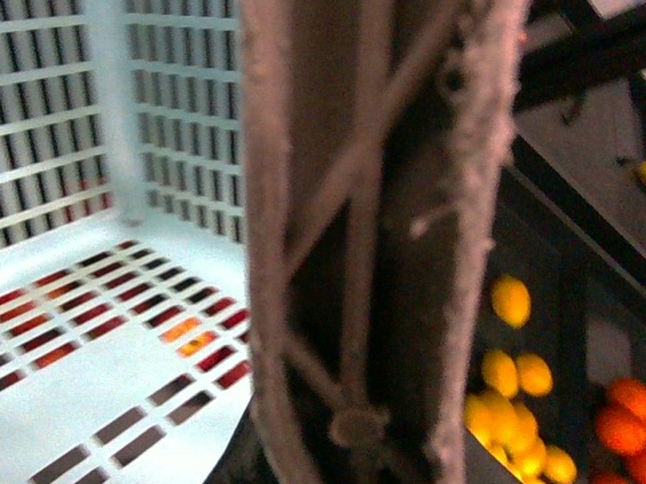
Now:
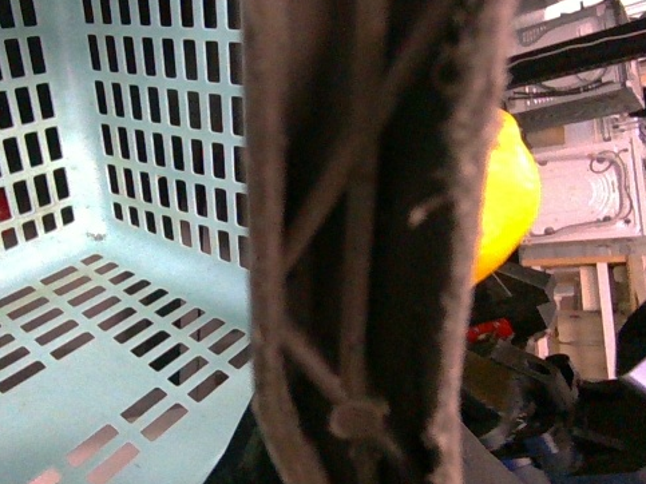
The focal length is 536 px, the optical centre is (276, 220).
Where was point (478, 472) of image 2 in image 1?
on the gripper
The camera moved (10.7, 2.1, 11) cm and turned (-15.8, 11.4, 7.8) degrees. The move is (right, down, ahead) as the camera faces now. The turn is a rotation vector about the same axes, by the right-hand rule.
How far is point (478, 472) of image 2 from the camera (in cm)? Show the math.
In image 1: it moves with the camera, so can't triangulate
Depth ~ 6.0 cm
